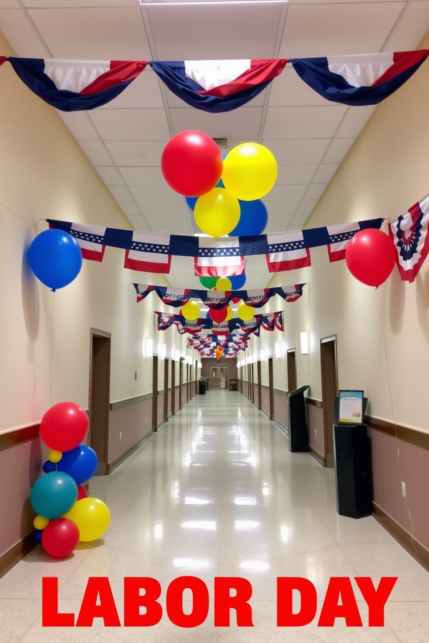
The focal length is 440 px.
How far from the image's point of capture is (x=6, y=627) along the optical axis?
2.59 m

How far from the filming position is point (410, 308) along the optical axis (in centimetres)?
378

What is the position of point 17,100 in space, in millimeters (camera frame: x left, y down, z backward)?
(1611, -1808, -3605)

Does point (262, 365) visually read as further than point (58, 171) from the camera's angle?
Yes

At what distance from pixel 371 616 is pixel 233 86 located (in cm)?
334

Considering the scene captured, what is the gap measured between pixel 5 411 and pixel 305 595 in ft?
8.37

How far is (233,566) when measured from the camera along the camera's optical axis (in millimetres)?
3419

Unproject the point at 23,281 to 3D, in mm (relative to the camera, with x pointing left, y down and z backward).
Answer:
(1624, -339, -3746)

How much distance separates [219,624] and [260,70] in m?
3.35

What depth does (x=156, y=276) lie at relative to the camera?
11170 millimetres

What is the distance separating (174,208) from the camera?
699 cm

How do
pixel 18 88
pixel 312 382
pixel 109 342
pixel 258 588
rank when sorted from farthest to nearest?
pixel 312 382 > pixel 109 342 > pixel 18 88 > pixel 258 588

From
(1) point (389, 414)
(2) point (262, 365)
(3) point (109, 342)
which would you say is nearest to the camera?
(1) point (389, 414)

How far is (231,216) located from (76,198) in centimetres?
245

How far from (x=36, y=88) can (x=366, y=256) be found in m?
2.73

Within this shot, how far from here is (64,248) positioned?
12.3 feet

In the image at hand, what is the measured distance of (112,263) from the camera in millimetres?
7024

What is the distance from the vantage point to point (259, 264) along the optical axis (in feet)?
34.7

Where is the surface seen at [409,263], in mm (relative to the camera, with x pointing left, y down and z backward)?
(-1544, -461, -3509)

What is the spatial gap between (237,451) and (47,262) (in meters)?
6.14

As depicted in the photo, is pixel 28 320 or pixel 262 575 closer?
pixel 262 575

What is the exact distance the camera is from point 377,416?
4.64 meters

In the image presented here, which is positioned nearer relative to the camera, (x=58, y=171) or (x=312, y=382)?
(x=58, y=171)
